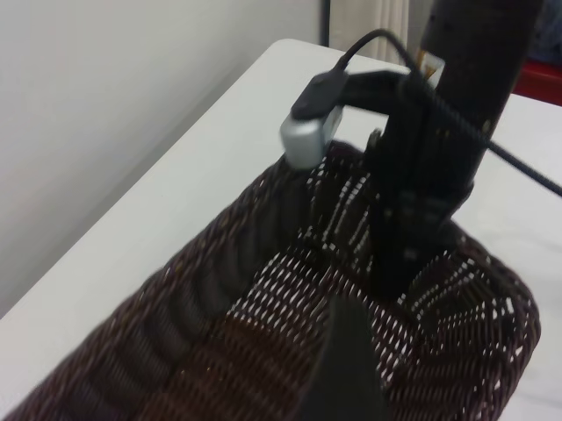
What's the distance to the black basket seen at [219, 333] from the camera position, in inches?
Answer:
20.3 inches
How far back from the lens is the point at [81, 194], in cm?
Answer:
74.8 centimetres
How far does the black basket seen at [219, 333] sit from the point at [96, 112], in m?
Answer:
0.382 metres
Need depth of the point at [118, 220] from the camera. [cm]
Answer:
68.2 centimetres
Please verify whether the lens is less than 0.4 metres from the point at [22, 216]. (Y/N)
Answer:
N
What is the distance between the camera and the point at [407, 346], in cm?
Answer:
50.1 centimetres
